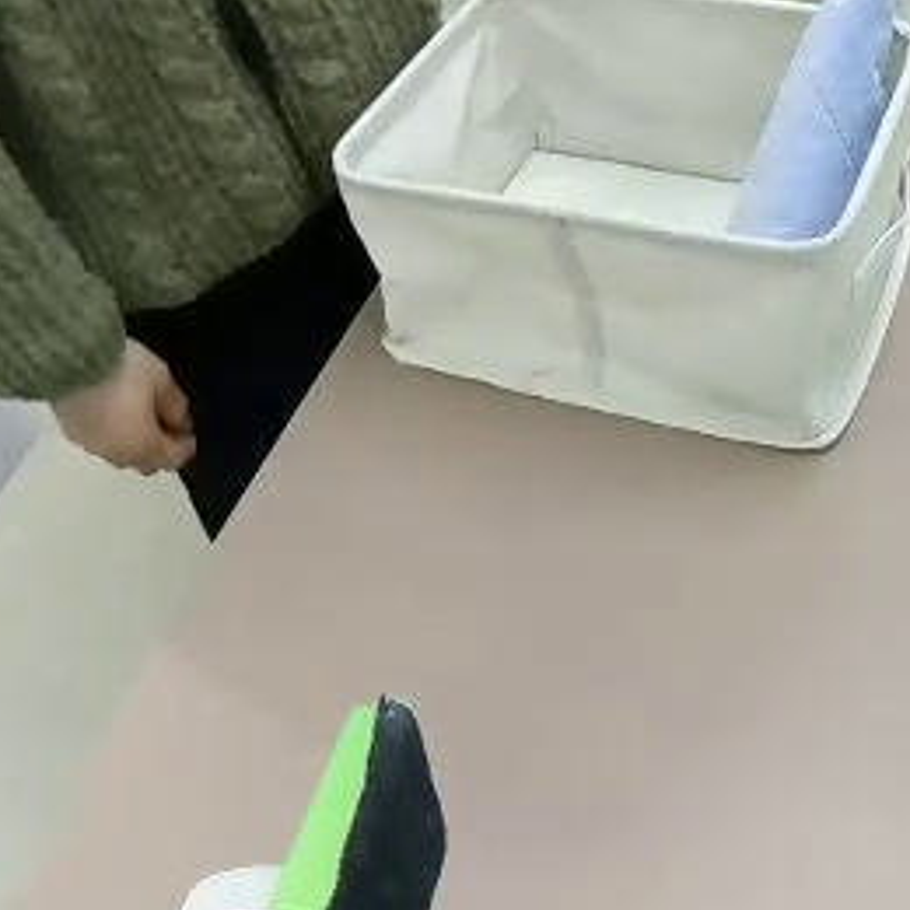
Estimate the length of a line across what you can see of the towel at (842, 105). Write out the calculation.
Physical size ~ 5.4 cm
Edges: (785, 82), (880, 120)
Size in the image = sqrt((880 - 785)**2 + (120 - 82)**2) = 102 px
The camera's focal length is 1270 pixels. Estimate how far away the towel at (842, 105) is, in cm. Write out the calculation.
Distance = focal length * physical size / size in the image = 1270 * 5.4 / 102 = 67.2 cm
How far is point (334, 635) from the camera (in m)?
0.61
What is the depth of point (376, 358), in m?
0.74
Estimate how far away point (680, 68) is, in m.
0.79
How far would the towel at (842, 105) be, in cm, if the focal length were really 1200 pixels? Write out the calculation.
Distance = focal length * physical size / size in the image = 1200 * 5.4 / 102 = 63.5 cm
